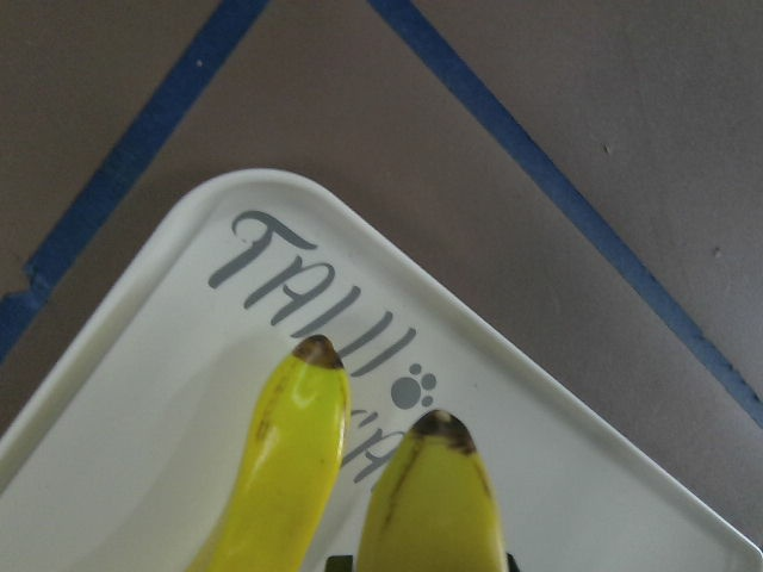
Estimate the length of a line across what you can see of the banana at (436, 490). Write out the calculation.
True span ≈ 3.1 cm
Edge pixels: (372, 490), (492, 490)
Apparent span = 492 - 372 = 120 px
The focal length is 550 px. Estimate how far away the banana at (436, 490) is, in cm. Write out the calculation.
Distance from the camera = focal length * true span / apparent span = 550 * 3.1 / 120 = 14.2 cm
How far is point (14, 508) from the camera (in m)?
0.18
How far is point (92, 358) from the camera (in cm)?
17.4
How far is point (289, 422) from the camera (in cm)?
17.3
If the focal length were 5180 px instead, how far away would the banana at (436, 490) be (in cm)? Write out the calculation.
Distance from the camera = focal length * true span / apparent span = 5180 * 3.1 / 120 = 133.8 cm
